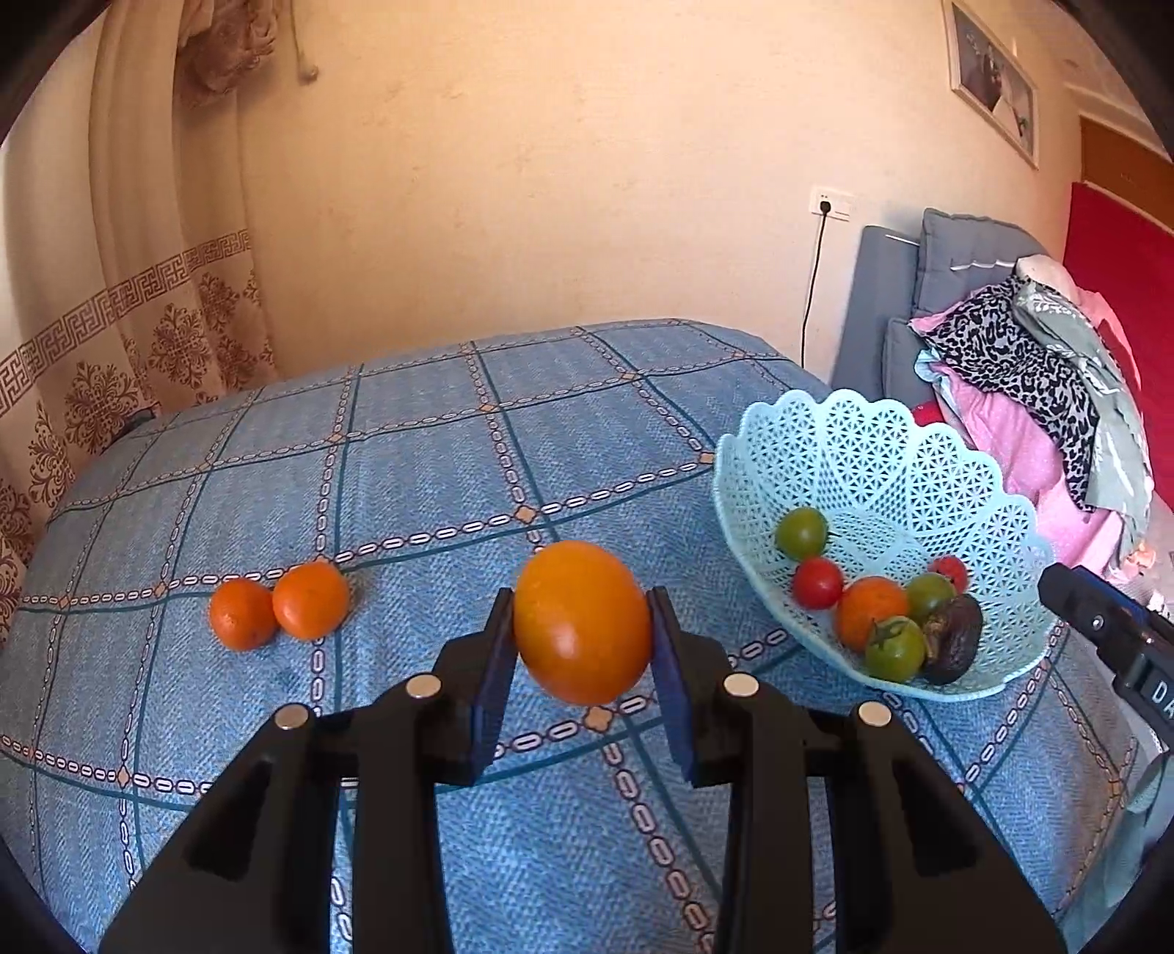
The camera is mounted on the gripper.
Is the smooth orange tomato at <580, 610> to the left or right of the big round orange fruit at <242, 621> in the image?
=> right
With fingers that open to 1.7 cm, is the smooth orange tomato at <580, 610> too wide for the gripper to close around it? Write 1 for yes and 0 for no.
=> 1
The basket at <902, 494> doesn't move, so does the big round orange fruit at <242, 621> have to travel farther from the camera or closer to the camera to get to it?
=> farther
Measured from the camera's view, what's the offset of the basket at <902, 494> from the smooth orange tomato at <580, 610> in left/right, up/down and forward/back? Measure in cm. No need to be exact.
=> right 21; up 2; forward 14
